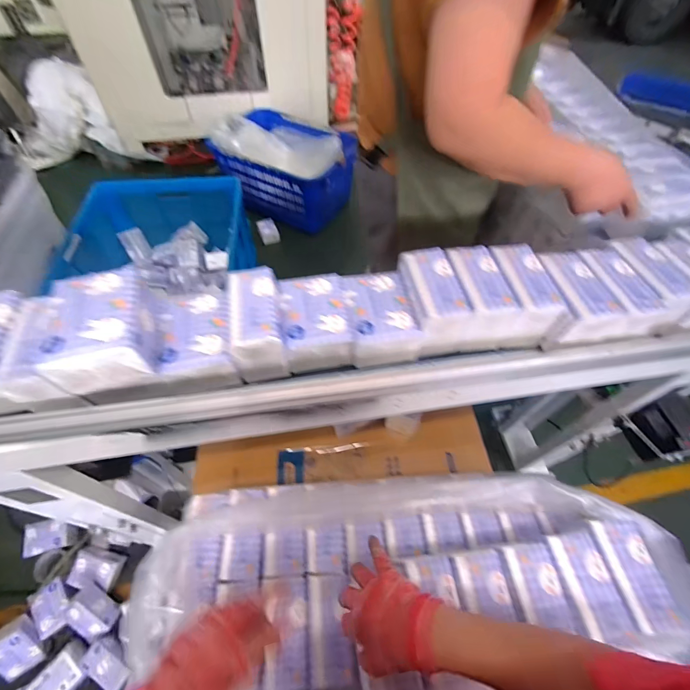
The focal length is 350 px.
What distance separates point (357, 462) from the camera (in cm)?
75.6

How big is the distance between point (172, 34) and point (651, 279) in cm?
270.3

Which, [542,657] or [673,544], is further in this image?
[673,544]

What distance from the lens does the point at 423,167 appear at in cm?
63.2

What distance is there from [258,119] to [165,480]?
1888 millimetres

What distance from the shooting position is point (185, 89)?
2128 mm

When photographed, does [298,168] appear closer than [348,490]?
No

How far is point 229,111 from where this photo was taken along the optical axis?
1.971m

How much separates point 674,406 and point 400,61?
0.786 metres

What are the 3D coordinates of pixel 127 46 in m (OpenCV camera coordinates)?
(-1.053, -1.447, 1.682)

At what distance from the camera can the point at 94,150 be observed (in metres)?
2.156

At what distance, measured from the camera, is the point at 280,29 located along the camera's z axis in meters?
1.750

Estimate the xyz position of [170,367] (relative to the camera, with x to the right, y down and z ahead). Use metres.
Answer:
(-0.203, 0.026, 0.403)

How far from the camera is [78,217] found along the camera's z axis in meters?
1.304

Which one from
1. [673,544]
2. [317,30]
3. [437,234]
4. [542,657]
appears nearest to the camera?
[542,657]

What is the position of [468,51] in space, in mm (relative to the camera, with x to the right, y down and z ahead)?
(151, -358, 424)

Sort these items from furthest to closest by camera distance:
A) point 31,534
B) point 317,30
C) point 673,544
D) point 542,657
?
point 317,30
point 31,534
point 673,544
point 542,657

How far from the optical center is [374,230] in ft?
2.646

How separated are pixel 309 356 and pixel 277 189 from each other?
159.4 centimetres

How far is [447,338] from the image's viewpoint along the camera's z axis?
0.463 metres

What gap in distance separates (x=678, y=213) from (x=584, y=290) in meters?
0.316

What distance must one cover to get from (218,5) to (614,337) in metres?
2.696

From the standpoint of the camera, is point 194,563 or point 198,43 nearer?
point 194,563
